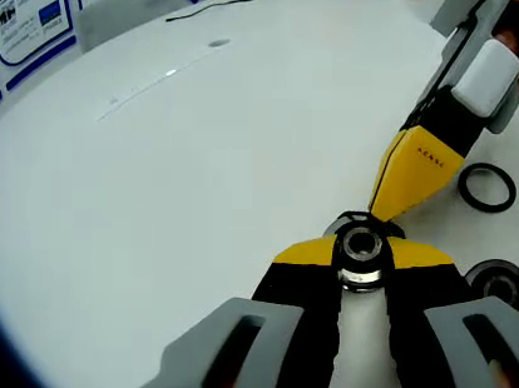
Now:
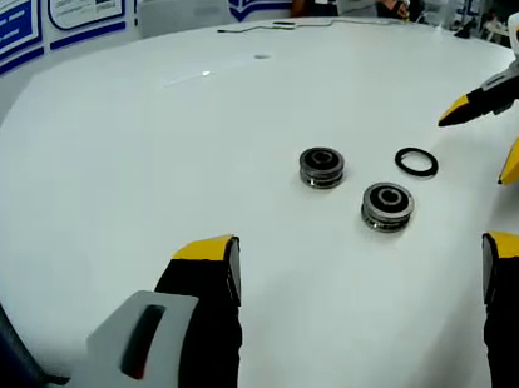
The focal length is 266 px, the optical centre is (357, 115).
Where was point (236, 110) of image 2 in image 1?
[191, 145]
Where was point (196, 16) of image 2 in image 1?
[141, 10]
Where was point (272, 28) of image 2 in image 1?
[228, 3]
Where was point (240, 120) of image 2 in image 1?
[199, 166]
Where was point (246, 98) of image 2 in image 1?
[202, 117]
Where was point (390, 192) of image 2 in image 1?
[496, 282]
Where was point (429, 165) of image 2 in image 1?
[504, 188]
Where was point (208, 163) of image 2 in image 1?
[171, 272]
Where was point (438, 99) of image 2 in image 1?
hidden
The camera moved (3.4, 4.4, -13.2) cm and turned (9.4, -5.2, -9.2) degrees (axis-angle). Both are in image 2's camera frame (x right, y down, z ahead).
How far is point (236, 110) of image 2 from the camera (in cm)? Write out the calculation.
Same point in image 1: (191, 145)
Lens distortion: too large to triangulate
Estimated depth ≈ 33.9 cm
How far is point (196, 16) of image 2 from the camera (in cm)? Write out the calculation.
Same point in image 1: (141, 10)
Lens distortion: too large to triangulate
Estimated depth ≈ 94.0 cm
